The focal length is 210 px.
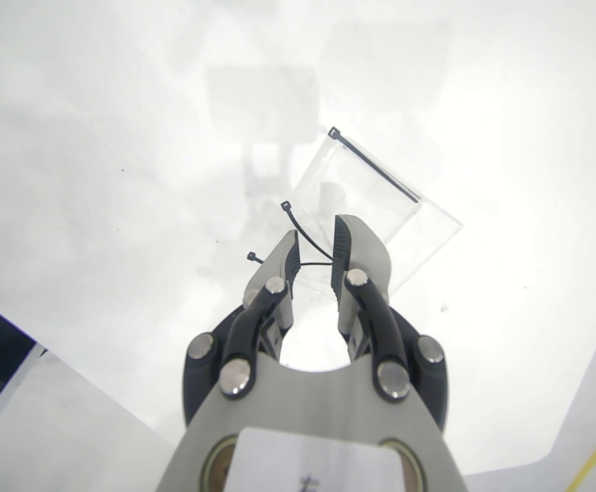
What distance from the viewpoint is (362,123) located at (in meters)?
0.139

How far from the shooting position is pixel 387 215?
16.7cm

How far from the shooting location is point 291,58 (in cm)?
12.3

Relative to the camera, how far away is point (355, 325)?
3.18 inches

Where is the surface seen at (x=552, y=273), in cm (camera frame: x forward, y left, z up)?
(20.1, -23.0, -4.2)

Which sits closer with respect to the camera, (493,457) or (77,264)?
(77,264)

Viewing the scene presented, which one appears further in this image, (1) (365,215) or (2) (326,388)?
(1) (365,215)

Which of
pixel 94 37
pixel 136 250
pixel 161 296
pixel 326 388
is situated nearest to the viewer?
pixel 326 388

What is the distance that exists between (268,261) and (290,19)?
133mm

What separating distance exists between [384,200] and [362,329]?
112mm

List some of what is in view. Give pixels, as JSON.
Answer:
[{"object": "black zip tie", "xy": [298, 228]}, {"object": "clear box", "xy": [400, 224]}]

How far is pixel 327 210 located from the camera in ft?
0.537

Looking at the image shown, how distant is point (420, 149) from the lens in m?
0.148

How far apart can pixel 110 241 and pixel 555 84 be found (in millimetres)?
341

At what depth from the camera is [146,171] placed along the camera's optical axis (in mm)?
145

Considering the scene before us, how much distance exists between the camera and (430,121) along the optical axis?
5.54 inches

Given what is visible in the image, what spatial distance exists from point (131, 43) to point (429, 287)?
0.924 ft

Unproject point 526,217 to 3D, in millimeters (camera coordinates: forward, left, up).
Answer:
(175, -178, 11)
